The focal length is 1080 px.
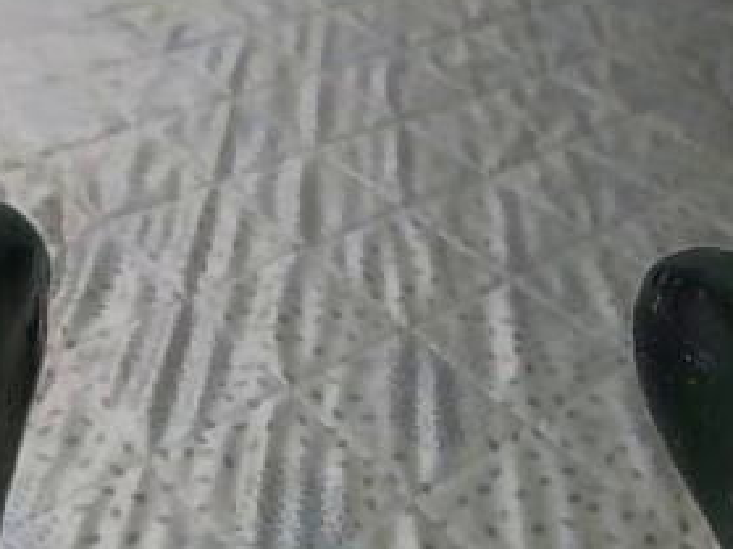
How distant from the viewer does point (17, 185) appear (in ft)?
2.428

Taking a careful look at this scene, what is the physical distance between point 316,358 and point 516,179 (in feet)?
0.889

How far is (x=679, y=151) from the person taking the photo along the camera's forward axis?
912 mm

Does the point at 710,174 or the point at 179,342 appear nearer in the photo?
the point at 179,342

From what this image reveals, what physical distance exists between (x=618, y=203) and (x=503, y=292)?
16.2 cm

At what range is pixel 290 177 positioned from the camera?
79.6cm

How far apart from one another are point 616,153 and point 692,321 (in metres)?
0.821

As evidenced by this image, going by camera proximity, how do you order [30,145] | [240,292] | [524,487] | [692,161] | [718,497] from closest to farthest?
[718,497]
[524,487]
[240,292]
[30,145]
[692,161]

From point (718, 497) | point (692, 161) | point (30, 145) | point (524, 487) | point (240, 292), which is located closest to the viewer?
point (718, 497)

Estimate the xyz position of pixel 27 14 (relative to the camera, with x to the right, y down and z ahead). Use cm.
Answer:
(-31.3, -24.0, 94.8)

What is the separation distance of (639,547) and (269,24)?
23.94 inches

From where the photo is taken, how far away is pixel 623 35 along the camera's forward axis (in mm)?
1078

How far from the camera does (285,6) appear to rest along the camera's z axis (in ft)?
3.363

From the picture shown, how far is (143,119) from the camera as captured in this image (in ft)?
2.726

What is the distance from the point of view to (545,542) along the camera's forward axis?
56.6 centimetres

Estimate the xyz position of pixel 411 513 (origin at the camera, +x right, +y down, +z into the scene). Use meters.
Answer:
(0.022, 0.124, 0.567)

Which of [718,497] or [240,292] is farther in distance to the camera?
[240,292]

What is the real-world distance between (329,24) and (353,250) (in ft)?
1.149

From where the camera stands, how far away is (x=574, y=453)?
2.035 feet

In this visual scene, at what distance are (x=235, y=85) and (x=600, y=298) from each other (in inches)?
14.06

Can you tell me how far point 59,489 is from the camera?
54.3 centimetres

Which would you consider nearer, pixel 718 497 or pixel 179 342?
pixel 718 497

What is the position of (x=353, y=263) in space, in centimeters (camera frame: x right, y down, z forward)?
(-1.0, -0.7, 72.4)
